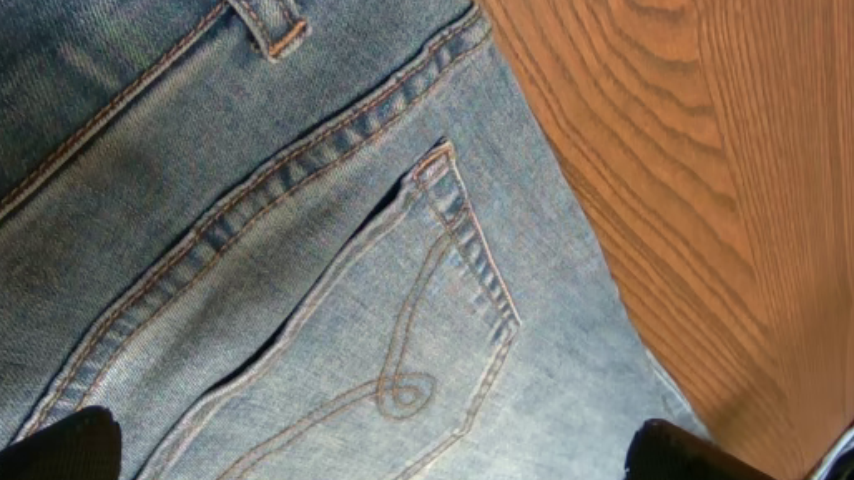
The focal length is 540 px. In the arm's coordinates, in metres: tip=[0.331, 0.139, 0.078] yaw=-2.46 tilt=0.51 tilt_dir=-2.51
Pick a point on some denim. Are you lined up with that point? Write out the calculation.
Denim: at (215, 220)
Going straight down, the gripper lands at: (231, 241)
Error right in the picture ≈ -0.004 m
Error up in the picture ≈ 0.007 m
Picture right, in the arm's axes = (cos(yaw), sin(yaw)) = (cos(-2.46), sin(-2.46)) = (-0.777, -0.630)
Picture up, in the arm's axes = (-sin(yaw), cos(yaw)) = (0.630, -0.777)
Move = error right × picture right + error up × picture up = -0.004 × (-0.777, -0.630) + 0.007 × (0.630, -0.777) = (0.008, -0.003) m
Target = tip + move = (0.331, 0.139) + (0.008, -0.003) = (0.339, 0.136) m
Distance to move = √(0.008² + (-0.003)²) = 0.009 m
Lined up (within 0.02 m)? 0.009 < 0.02, so yes
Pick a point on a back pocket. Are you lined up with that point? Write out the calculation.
Back pocket: at (303, 442)
Going straight down, the gripper lands at: (231, 241)
Error right in the picture ≈ 0.017 m
Error up in the picture ≈ -0.091 m
Picture right, in the arm's axes = (cos(yaw), sin(yaw)) = (cos(-2.46), sin(-2.46)) = (-0.777, -0.630)
Picture up, in the arm's axes = (-sin(yaw), cos(yaw)) = (0.630, -0.777)
Move = error right × picture right + error up × picture up = 0.017 × (-0.777, -0.630) + (-0.091) × (0.630, -0.777) = (-0.071, 0.060) m
Target = tip + move = (0.331, 0.139) + (-0.071, 0.060) = (0.260, 0.199) m
Distance to move = √((-0.071)² + 0.060²) = 0.093 m
Lined up (within 0.02 m)? 0.093 ≥ 0.02, so no
